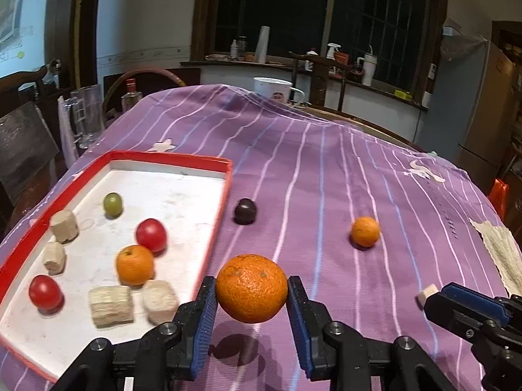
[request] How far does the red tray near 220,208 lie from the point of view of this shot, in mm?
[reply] 230
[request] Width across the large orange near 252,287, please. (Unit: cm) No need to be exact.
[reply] 3
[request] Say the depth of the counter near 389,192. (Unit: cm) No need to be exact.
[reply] 36
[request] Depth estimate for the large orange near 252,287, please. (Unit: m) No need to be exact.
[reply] 0.10
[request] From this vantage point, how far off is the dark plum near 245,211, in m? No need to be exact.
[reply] 0.25
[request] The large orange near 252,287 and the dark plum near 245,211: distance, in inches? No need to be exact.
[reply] 6
